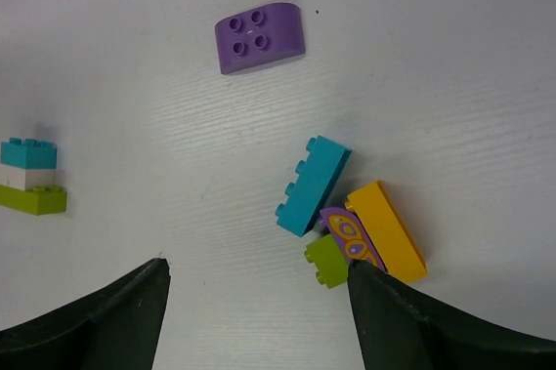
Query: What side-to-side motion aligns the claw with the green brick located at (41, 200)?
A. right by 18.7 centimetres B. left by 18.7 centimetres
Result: B.
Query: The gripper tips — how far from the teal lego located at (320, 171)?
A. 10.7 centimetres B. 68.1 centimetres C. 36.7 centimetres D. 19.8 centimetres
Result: A.
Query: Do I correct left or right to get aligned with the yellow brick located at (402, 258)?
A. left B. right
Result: B.
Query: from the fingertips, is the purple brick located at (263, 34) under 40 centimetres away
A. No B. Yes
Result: B.
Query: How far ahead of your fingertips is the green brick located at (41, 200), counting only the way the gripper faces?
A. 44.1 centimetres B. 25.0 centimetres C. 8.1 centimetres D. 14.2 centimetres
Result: D.
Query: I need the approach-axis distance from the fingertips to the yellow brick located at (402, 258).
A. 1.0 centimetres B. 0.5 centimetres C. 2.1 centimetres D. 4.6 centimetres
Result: D.
